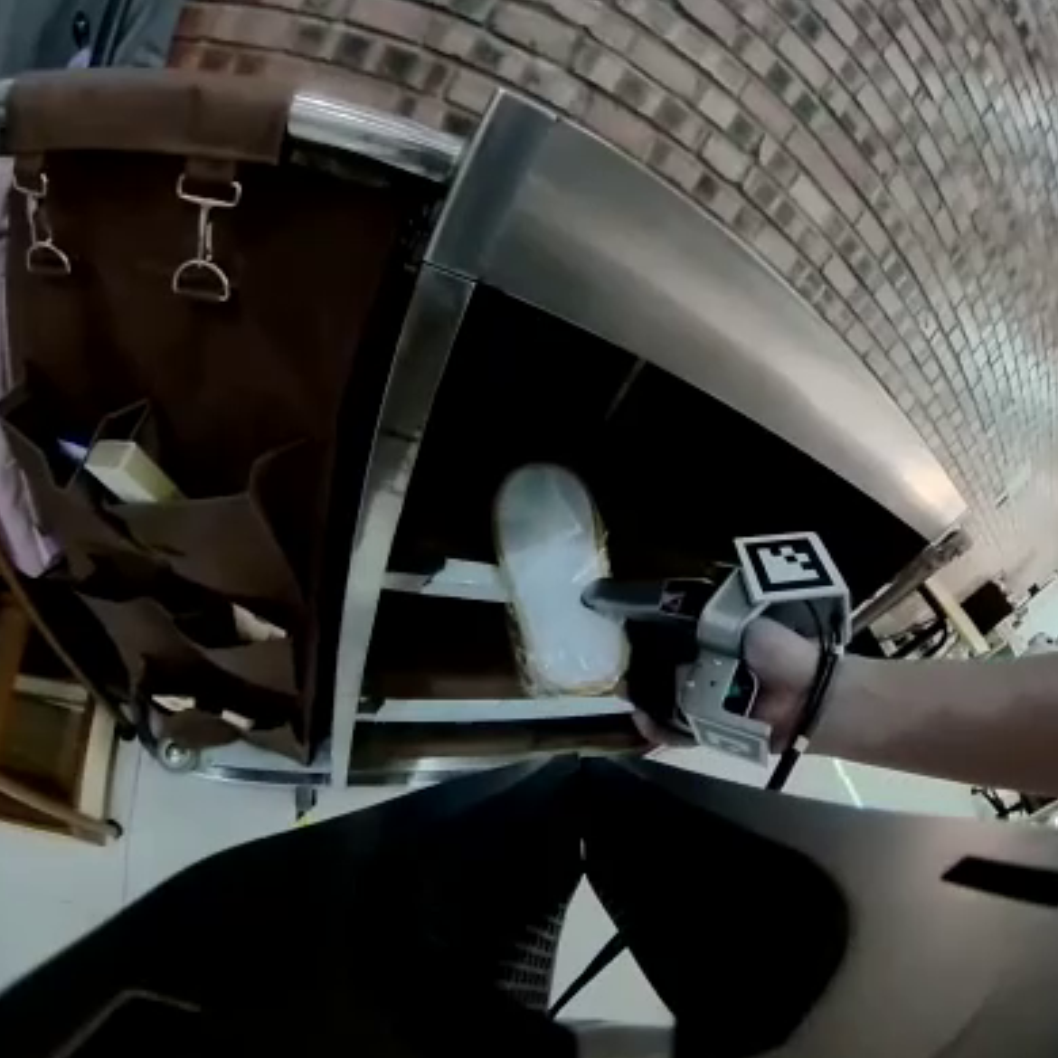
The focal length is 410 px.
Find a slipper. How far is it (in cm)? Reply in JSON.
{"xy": [552, 576], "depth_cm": 34.9}
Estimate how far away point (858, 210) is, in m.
0.577
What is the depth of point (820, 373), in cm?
24.0
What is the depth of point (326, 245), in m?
0.143
